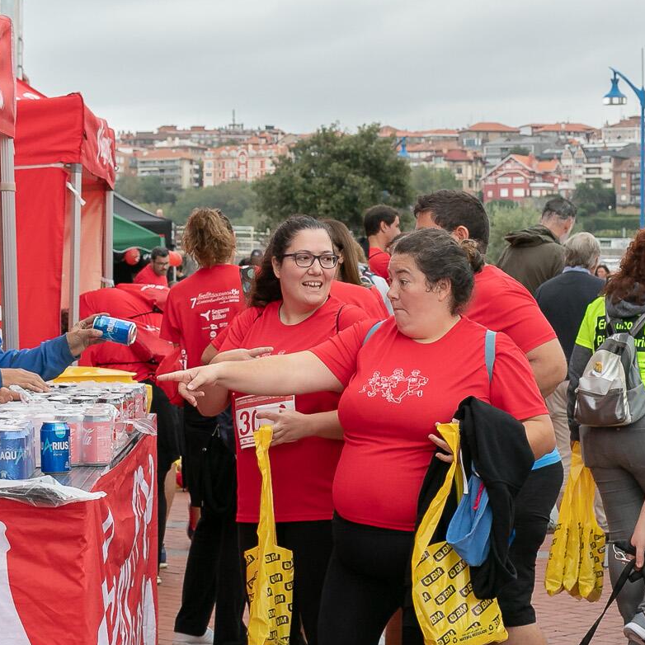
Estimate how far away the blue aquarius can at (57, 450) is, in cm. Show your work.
Endpoints: (55, 421), (55, 473)
True size ≈ 14.3 cm
Apparent size = 473 - 421 = 52 px
Focal length ≈ 1480 px
Distance = focal length × true size / apparent size = 1480 × 14.3 / 52 = 407.0 cm
